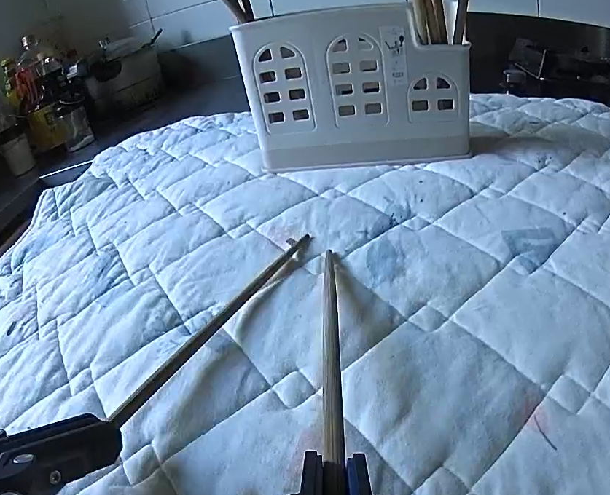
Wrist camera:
The spot at pixel (471,162) from the spot at pixel (599,384), distance?
A: 247 millimeters B: 413 millimeters C: 690 millimeters D: 148 millimeters
Answer: A: 247 millimeters
Judging from the image, how far is the spot at pixel (296,209) from the spot at pixel (453,451)?
A: 223 millimeters B: 437 millimeters
Answer: A: 223 millimeters
Please identify which of the spot at pixel (20,105) and the spot at pixel (471,162) is nearest the camera.
A: the spot at pixel (20,105) B: the spot at pixel (471,162)
Answer: B: the spot at pixel (471,162)
Would the spot at pixel (453,451) be more than 300 millimeters from the camera in this shot?
A: Yes B: No
Answer: B: No
Distance from the spot at pixel (291,401) to the spot at pixel (20,105)?
A: 993 millimeters B: 1831 millimeters
Answer: A: 993 millimeters
From this vantage point, how far off is the spot at pixel (291,401)?
A: 307 millimeters B: 187 millimeters
Answer: B: 187 millimeters
